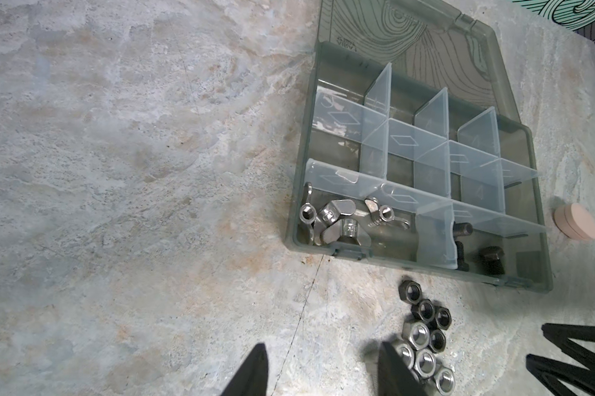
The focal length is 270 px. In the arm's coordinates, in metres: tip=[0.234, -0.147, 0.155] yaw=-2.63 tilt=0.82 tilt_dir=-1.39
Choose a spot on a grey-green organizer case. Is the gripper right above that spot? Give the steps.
Grey-green organizer case: pixel (415, 136)
Going straight down, the gripper lands at: (262, 316)
Error right in the image ≈ 0.141 m
Error up in the image ≈ 0.164 m
Image right, in the arm's axes = (cos(yaw), sin(yaw)) = (cos(-2.63), sin(-2.63)) = (-0.872, -0.490)
Image up, in the arm's axes = (-sin(yaw), cos(yaw)) = (0.490, -0.872)
Move = error right * image right + error up * image up = 0.141 * (-0.872, -0.490) + 0.164 * (0.490, -0.872) = (-0.043, -0.212) m
New position = tip + move = (0.234, -0.147) + (-0.043, -0.212) = (0.191, -0.359) m
Distance to move = sqrt((-0.043)^2 + (-0.212)^2) = 0.216 m
Lined up (within 0.02 m)? 0.216 >= 0.02, so no
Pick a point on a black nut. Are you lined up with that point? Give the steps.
Black nut: pixel (410, 291)
Going straight down, the gripper lands at: (262, 316)
Error right in the image ≈ 0.155 m
Error up in the image ≈ 0.019 m
Image right, in the arm's axes = (cos(yaw), sin(yaw)) = (cos(-2.63), sin(-2.63)) = (-0.872, -0.490)
Image up, in the arm's axes = (-sin(yaw), cos(yaw)) = (0.490, -0.872)
Move = error right * image right + error up * image up = 0.155 * (-0.872, -0.490) + 0.019 * (0.490, -0.872) = (-0.126, -0.093) m
New position = tip + move = (0.234, -0.147) + (-0.126, -0.093) = (0.108, -0.240) m
Distance to move = sqrt((-0.126)^2 + (-0.093)^2) = 0.157 m
Lined up (within 0.02 m)? 0.157 >= 0.02, so no
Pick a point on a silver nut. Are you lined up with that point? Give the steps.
Silver nut: pixel (423, 368)
Going straight down, the gripper lands at: (262, 316)
Error right in the image ≈ 0.160 m
Error up in the image ≈ -0.050 m
Image right, in the arm's axes = (cos(yaw), sin(yaw)) = (cos(-2.63), sin(-2.63)) = (-0.872, -0.490)
Image up, in the arm's axes = (-sin(yaw), cos(yaw)) = (0.490, -0.872)
Move = error right * image right + error up * image up = 0.160 * (-0.872, -0.490) + (-0.050) * (0.490, -0.872) = (-0.164, -0.035) m
New position = tip + move = (0.234, -0.147) + (-0.164, -0.035) = (0.070, -0.182) m
Distance to move = sqrt((-0.164)^2 + (-0.035)^2) = 0.168 m
Lined up (within 0.02 m)? 0.168 >= 0.02, so no
